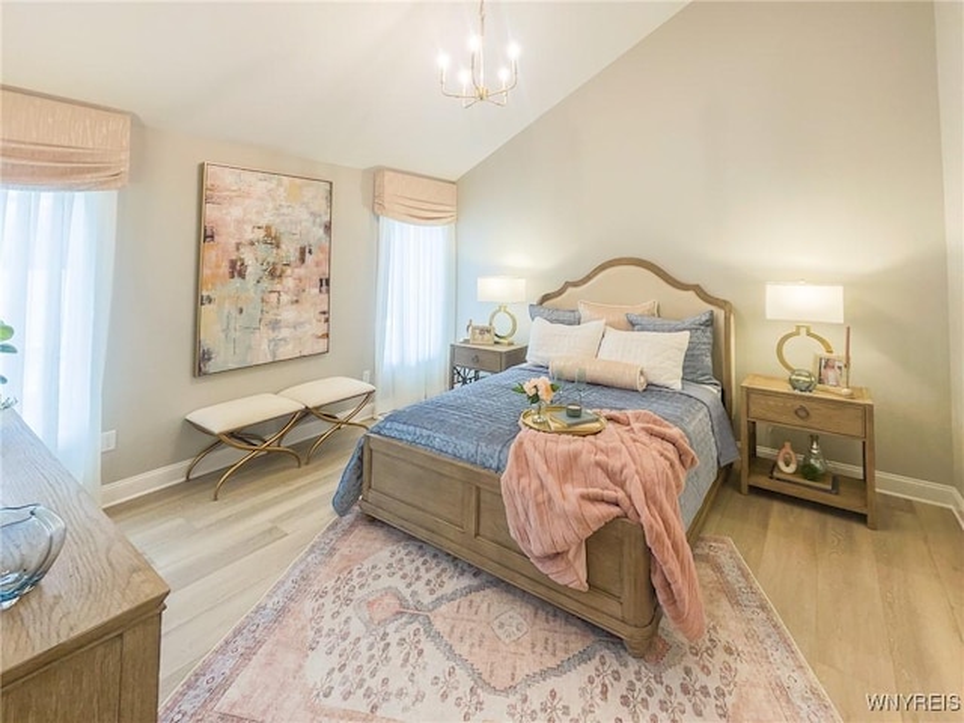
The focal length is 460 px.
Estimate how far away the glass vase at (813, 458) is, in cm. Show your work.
Opposite edges: (818, 436), (805, 479)
Real size ≈ 27.1 cm
Apparent size = √((818 - 805)² + (479 - 436)²) = 45 px
Distance from the camera = focal length · real size / apparent size = 460 · 27.1 / 45 = 277.0 cm
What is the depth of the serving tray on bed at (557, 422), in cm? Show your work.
Opposite edges: (520, 414), (604, 426)
Real size ≈ 36.8 cm
Apparent size = √((604 - 520)² + (426 - 414)²) = 85 px
Distance from the camera = focal length · real size / apparent size = 460 · 36.8 / 85 = 199.2 cm
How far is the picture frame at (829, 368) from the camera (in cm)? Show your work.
Opposite edges: (830, 353), (830, 387)
Real size ≈ 19.6 cm
Apparent size = 387 - 353 = 34 px
Distance from the camera = focal length · real size / apparent size = 460 · 19.6 / 34 = 265.2 cm
